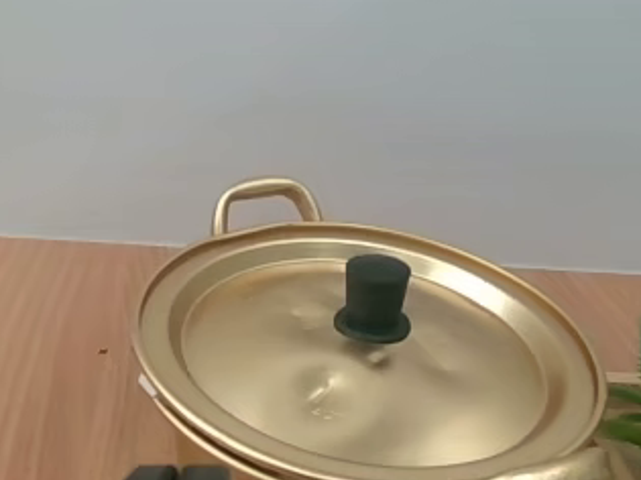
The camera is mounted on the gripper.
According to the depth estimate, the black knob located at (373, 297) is 277 millimeters from the camera.
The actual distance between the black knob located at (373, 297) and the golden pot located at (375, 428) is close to 50 millimeters.
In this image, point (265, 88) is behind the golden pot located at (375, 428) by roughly 207 millimeters.
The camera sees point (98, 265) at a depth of 461 millimeters.
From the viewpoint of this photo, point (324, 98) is 459 millimeters away.
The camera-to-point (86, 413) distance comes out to 341 millimeters.
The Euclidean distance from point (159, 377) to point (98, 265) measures 226 millimeters.
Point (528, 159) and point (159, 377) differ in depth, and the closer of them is point (159, 377).
